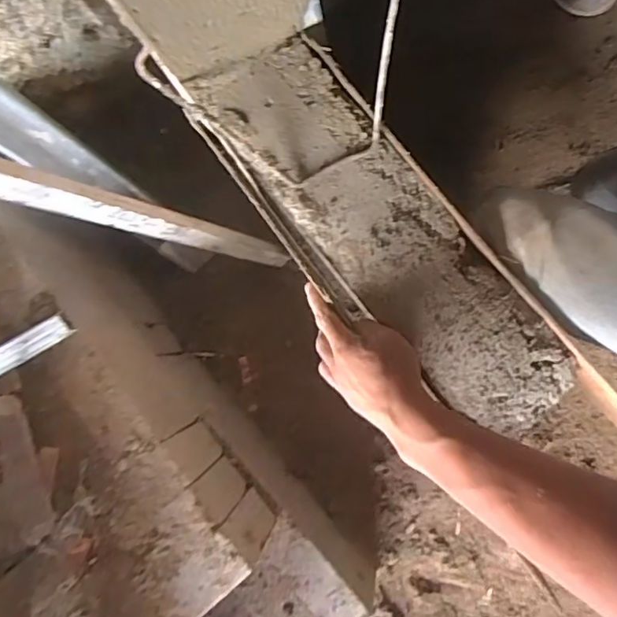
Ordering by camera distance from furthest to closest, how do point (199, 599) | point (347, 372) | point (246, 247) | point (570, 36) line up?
point (570, 36) > point (246, 247) > point (199, 599) > point (347, 372)

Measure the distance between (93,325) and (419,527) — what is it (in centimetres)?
77.0

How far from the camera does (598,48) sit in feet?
3.92

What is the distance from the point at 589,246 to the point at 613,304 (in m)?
0.06

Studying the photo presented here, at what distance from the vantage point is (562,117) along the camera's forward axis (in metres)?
1.19

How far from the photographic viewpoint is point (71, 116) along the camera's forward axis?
3.817ft

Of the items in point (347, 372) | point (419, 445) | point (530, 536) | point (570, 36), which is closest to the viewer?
point (530, 536)

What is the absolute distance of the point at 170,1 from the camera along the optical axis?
1.402 feet

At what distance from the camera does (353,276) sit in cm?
55.0

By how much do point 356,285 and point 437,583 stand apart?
890mm

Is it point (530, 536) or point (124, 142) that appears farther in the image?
point (124, 142)

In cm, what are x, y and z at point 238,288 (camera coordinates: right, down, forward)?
(-15.3, -5.5, 128.9)

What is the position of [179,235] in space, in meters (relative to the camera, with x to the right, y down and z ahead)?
(-0.216, -0.131, 0.956)

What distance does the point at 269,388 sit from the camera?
1.28 m

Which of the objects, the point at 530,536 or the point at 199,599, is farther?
the point at 199,599

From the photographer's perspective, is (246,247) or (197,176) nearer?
(246,247)

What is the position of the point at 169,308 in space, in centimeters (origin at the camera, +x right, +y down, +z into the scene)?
(-29.6, -1.2, 125.2)

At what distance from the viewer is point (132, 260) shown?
1.20 metres

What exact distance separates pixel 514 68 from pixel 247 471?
1.07 meters

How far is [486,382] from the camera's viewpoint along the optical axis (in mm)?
530

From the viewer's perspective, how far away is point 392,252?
1.786 feet

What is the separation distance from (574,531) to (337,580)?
773 millimetres

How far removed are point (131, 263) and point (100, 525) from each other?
0.53 meters
